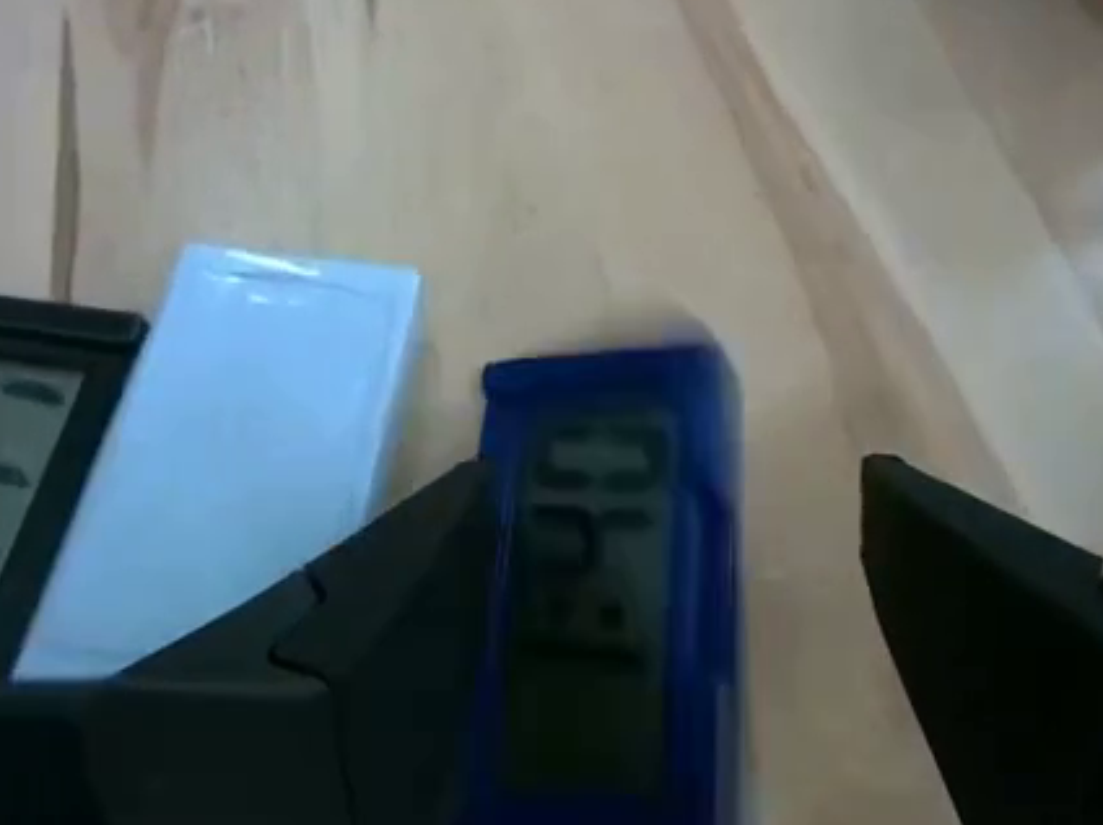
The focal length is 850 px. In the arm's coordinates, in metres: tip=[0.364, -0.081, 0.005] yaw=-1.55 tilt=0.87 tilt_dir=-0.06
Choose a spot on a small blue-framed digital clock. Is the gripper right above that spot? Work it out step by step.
Small blue-framed digital clock: pixel (611, 675)
Going straight down, the gripper lands at: (698, 509)
Offset right in the image ≈ -0.010 m
Offset up in the image ≈ -0.021 m
Image right, in the arm's axes = (cos(yaw), sin(yaw)) = (cos(-1.55), sin(-1.55)) = (0.021, -1.000)
Image up, in the arm's axes = (-sin(yaw), cos(yaw)) = (1.000, 0.021)
Move = offset right · image right + offset up · image up = -0.010 · (0.021, -1.000) + (-0.021) · (1.000, 0.021) = (-0.021, 0.010) m
New position = tip + move = (0.364, -0.081) + (-0.021, 0.010) = (0.343, -0.071) m
Distance to move = √((-0.021)² + 0.010²) = 0.023 m
Lined up (within 0.02 m)? 0.023 ≥ 0.02, so no
